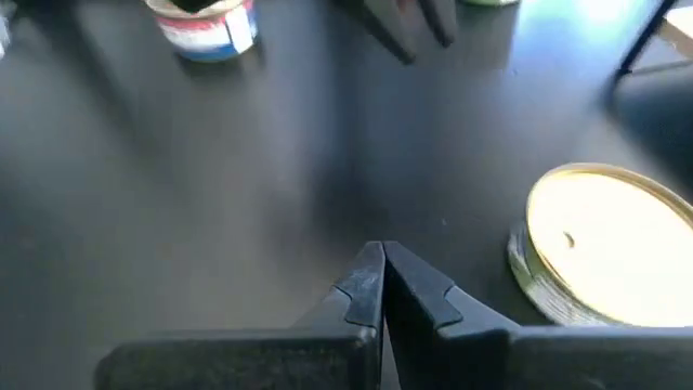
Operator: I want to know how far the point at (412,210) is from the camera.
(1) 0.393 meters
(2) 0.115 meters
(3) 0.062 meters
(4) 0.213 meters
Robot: 4
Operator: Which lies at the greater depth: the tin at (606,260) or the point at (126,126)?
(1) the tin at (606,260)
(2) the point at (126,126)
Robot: 2
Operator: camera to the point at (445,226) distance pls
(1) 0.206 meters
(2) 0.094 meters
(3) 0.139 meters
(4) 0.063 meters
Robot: 1
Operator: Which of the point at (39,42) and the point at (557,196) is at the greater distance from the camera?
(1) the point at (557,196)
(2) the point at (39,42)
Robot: 2
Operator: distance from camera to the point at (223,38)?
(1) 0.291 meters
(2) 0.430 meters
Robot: 1
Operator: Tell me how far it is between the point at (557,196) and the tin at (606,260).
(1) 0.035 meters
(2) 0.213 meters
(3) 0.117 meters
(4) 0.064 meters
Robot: 1
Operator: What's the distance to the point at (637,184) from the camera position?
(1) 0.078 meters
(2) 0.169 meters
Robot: 2
